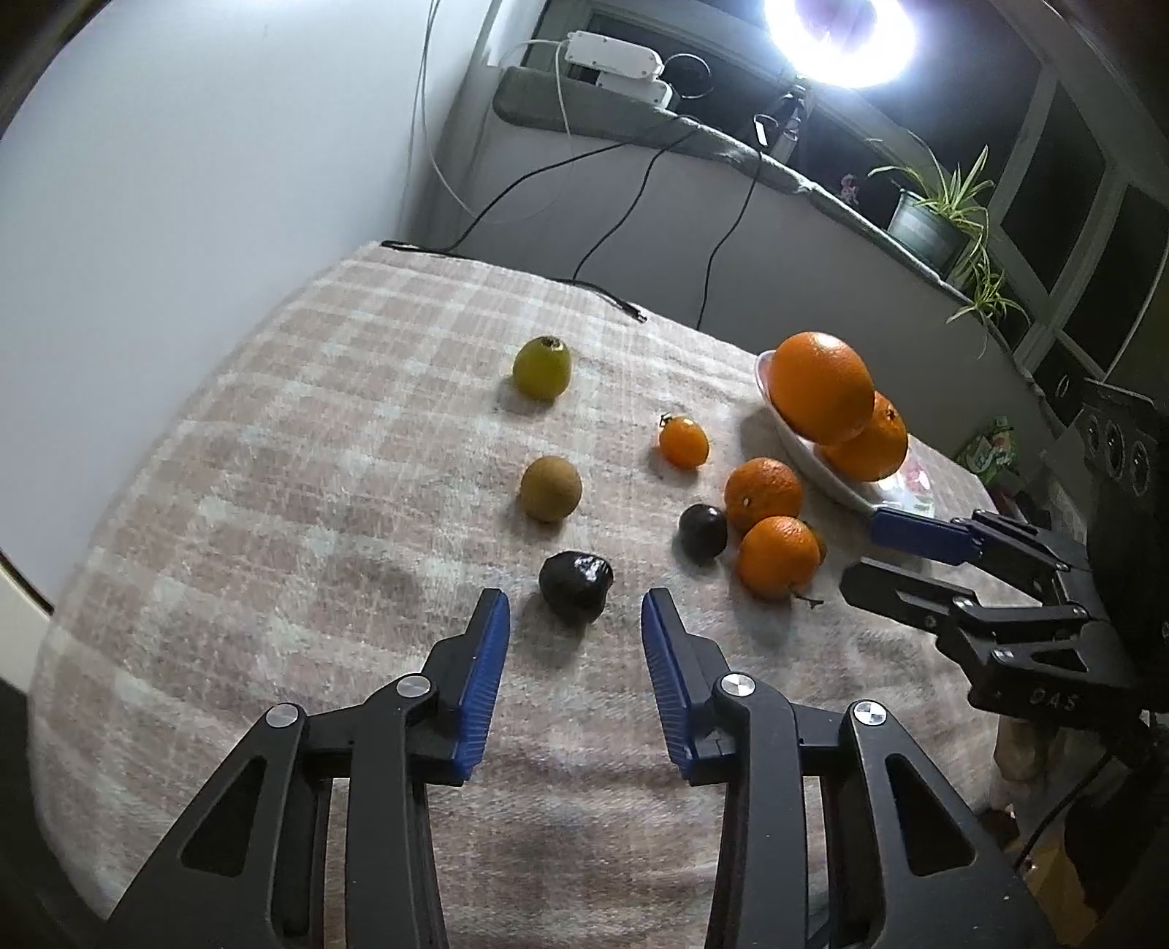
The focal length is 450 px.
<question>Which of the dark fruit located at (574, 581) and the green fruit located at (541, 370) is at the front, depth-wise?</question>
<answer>dark fruit</answer>
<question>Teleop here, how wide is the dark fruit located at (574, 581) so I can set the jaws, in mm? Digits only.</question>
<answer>24</answer>
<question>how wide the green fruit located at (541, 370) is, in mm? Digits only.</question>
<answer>31</answer>
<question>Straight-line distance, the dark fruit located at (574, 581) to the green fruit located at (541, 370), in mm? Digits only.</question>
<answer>123</answer>
